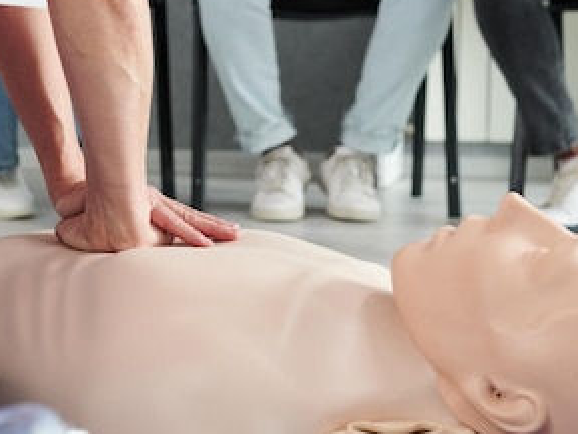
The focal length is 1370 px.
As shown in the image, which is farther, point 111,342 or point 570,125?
point 570,125

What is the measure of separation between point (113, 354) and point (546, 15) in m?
1.90

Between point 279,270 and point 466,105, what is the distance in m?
2.89

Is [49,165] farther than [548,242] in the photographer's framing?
Yes

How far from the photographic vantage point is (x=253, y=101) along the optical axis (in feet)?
9.75

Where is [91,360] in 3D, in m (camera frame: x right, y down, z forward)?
(-0.15, 0.11, 1.07)

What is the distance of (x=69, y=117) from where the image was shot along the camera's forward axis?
4.17 feet

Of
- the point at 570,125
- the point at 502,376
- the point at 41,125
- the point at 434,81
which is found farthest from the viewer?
the point at 434,81

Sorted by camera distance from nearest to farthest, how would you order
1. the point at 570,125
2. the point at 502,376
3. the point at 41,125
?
the point at 502,376, the point at 41,125, the point at 570,125

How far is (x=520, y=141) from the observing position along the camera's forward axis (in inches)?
114

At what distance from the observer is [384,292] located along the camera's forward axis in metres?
1.10

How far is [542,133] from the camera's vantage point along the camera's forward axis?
9.12ft

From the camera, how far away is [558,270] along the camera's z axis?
98 centimetres

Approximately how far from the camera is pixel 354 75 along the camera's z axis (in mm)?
3973

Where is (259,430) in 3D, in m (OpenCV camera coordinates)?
(-0.02, 0.16, 1.04)

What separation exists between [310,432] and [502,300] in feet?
0.58

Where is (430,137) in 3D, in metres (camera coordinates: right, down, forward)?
(0.40, -0.22, 3.91)

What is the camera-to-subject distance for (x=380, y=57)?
298 cm

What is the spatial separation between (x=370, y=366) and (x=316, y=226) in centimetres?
172

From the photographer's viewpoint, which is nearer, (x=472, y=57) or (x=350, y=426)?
(x=350, y=426)

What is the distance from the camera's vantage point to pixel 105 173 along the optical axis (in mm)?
1071

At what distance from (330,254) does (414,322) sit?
18 cm

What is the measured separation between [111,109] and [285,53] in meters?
2.96
